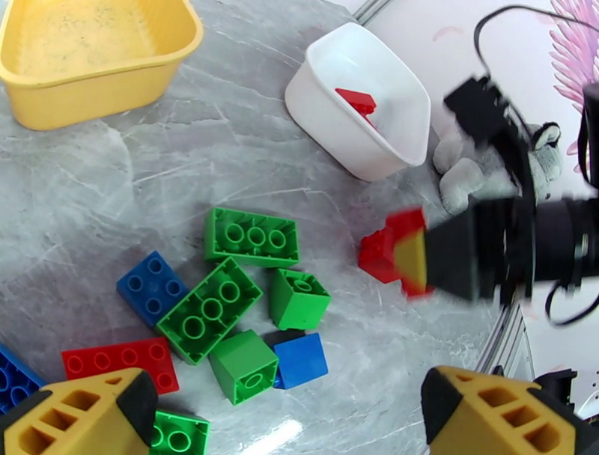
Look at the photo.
The lateral correction needed for the yellow tub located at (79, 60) is to the left.
The along-axis distance from the fingertips to the yellow tub works out to 17.9 cm.
